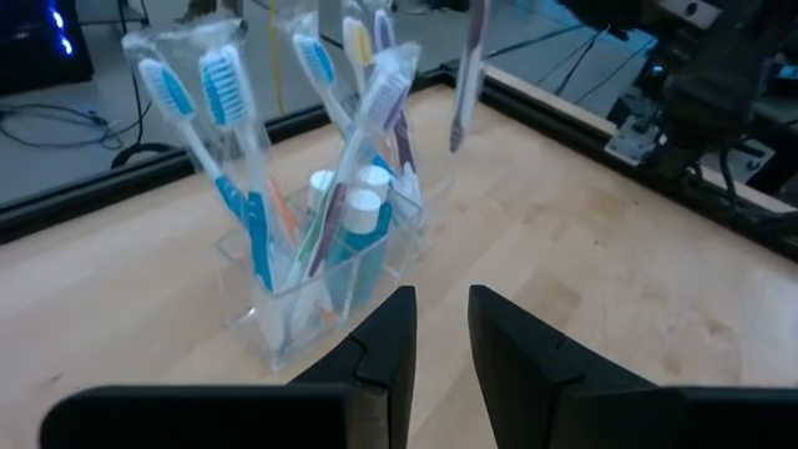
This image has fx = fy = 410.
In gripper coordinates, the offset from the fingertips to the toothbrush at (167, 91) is 121 millimetres left, 52 millimetres up and 103 millimetres forward.
